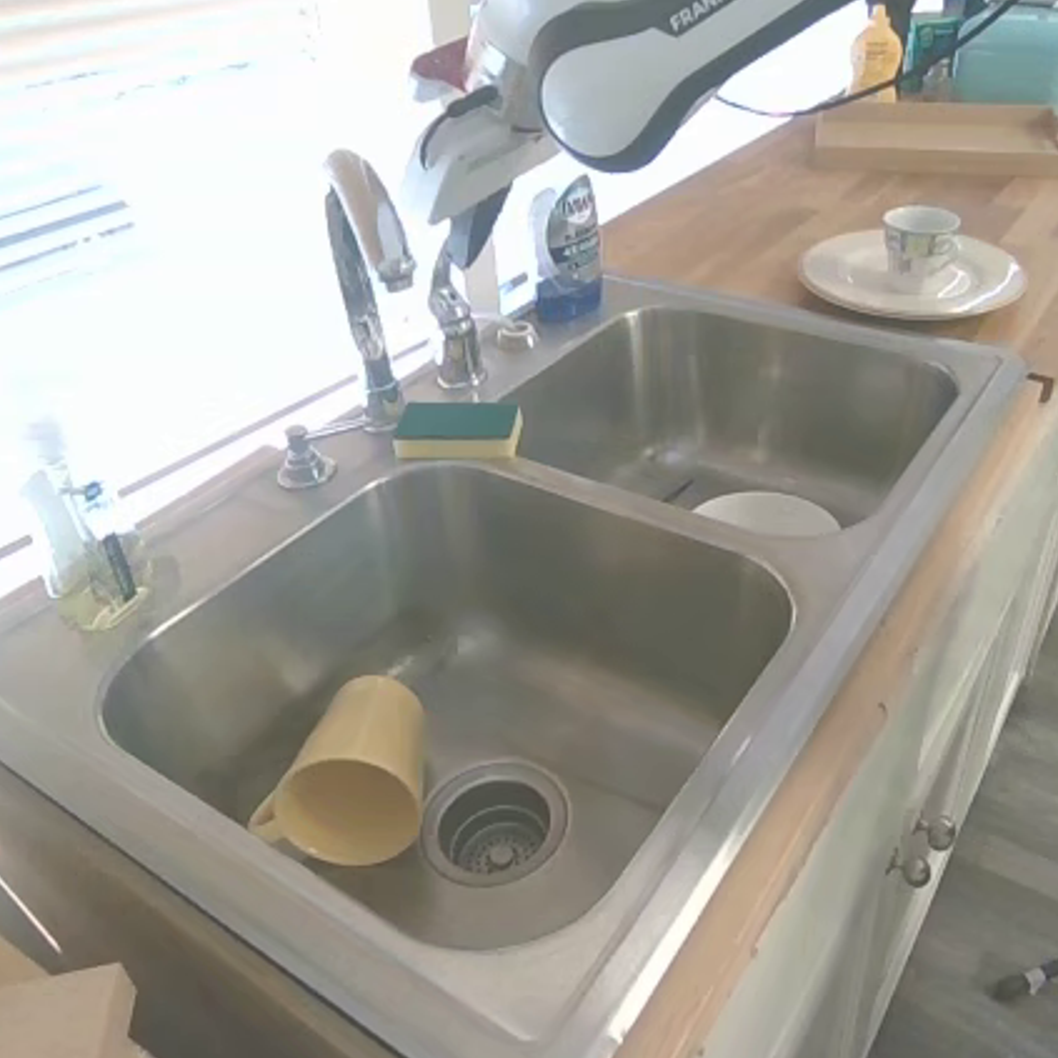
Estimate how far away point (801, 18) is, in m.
0.529
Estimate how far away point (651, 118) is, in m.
0.579
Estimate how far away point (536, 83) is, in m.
0.597
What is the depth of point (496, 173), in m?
0.759
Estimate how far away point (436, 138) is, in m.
0.676
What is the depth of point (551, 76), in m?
0.582
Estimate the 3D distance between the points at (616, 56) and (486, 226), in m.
0.294
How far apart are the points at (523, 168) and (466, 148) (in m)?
0.111
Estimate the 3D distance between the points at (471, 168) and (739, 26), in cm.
25.7
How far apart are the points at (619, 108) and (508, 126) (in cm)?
17.4
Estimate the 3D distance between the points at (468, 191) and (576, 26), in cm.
19.8
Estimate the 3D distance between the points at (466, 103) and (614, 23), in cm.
16.3
